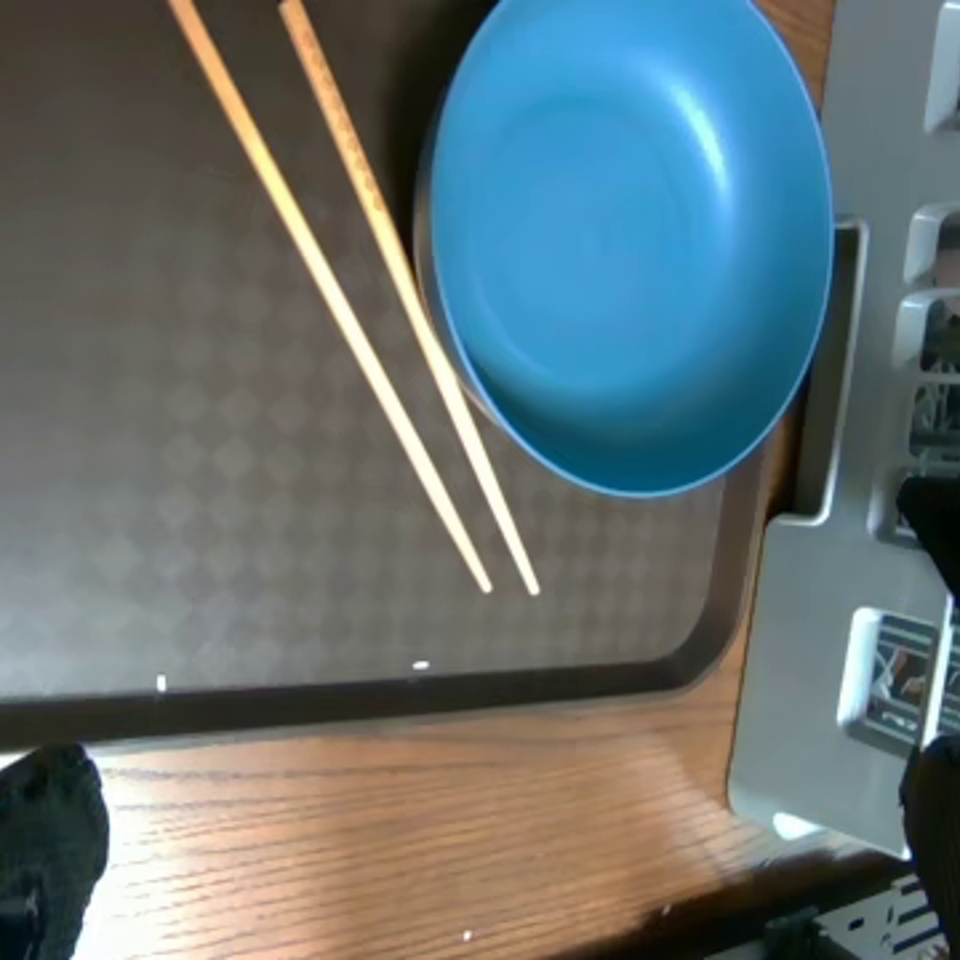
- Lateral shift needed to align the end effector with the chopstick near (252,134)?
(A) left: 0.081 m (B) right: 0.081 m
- (A) left: 0.081 m
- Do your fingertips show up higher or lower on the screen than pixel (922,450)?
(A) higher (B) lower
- (B) lower
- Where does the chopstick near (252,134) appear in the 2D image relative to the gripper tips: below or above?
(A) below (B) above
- (B) above
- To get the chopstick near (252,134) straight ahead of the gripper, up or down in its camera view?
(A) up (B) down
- (A) up
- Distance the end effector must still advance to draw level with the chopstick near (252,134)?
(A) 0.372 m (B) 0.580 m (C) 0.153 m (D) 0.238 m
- (D) 0.238 m
